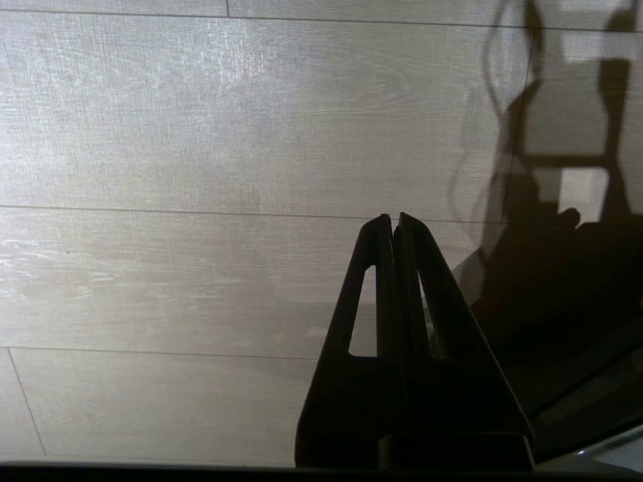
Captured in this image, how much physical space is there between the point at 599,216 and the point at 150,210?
50.0 centimetres

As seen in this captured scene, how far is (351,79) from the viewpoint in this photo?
1.414ft

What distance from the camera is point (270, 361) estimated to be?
0.580 meters

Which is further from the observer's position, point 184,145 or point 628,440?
point 184,145

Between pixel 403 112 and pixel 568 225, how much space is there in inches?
8.85

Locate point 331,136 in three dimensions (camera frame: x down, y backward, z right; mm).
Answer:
(-109, -455, 12)

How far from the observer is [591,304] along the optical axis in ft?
1.653

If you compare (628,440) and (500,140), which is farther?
(500,140)

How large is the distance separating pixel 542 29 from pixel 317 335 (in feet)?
1.356

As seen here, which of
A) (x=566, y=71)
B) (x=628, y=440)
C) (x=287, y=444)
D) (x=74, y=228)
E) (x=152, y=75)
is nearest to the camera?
(x=628, y=440)

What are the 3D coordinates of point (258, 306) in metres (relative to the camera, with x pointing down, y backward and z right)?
(0.081, -0.546, -0.077)

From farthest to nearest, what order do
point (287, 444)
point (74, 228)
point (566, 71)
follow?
1. point (287, 444)
2. point (74, 228)
3. point (566, 71)

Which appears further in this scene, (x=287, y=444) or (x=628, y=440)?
(x=287, y=444)

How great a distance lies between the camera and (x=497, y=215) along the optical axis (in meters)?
0.471

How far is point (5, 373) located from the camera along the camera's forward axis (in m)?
0.633

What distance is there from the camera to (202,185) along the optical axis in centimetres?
48.9

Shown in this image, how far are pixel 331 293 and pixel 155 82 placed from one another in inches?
11.58

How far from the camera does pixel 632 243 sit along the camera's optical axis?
0.469 meters

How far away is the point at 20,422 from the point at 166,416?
8.88 inches

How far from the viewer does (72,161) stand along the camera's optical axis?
19.41 inches

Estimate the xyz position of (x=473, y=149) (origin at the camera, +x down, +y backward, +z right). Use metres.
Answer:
(-0.096, -0.446, 0.159)

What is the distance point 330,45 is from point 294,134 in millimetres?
93

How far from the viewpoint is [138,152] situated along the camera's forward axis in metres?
0.482
